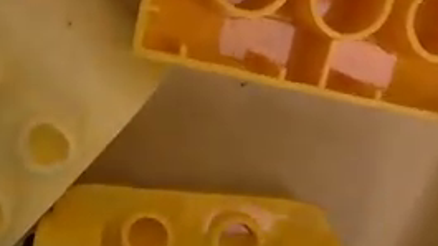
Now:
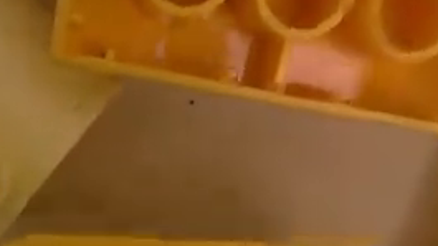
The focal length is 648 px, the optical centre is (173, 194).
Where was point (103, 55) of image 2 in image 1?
[177, 51]
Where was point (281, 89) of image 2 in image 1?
[323, 85]
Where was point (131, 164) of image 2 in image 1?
[180, 141]
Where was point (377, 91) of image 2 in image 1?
[407, 89]
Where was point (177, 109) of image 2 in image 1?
[225, 94]
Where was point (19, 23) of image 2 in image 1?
[96, 14]
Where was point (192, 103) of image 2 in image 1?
[238, 89]
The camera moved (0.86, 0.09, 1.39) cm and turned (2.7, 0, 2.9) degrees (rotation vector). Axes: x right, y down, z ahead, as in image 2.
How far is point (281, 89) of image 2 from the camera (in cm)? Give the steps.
Same point in image 1: (323, 85)
Lens distortion: small
Without the rotation = (323, 85) rotated by (-2.7, 0, -2.9) degrees = (317, 109)
Shift in x = 317 - 281 = 36 px
Pixels from centre = 317 - 173 = 144 px
Depth = (focal length * move right - pixels from centre * move ahead) / shift = (648 * 0.86 - 144 * 1.39) / 36 = (557.28 - 200.16) / 36 = 357.12 / 36 = 9.9 cm
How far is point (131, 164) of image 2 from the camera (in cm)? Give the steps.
Same point in image 1: (180, 141)
Lens distortion: small
Without the rotation = (180, 141) rotated by (-2.7, 0, -2.9) degrees = (178, 171)
Shift in x = 178 - 131 = 47 px
Pixels from centre = 178 - 173 = 5 px
Depth = (focal length * move right - pixels from centre * move ahead) / shift = (648 * 0.86 - 5 * 1.39) / 47 = (557.28 - 6.95) / 47 = 550.33 / 47 = 11.7 cm
